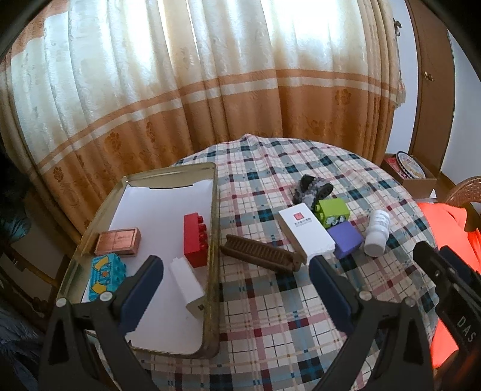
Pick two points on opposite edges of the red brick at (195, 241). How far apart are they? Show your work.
Real size ≈ 7.0 cm
Endpoints: (195, 212), (195, 268)
Size in pixels = 268 − 212 = 56 px
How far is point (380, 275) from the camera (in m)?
0.158
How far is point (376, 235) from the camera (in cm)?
17.3
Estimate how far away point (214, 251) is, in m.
0.190
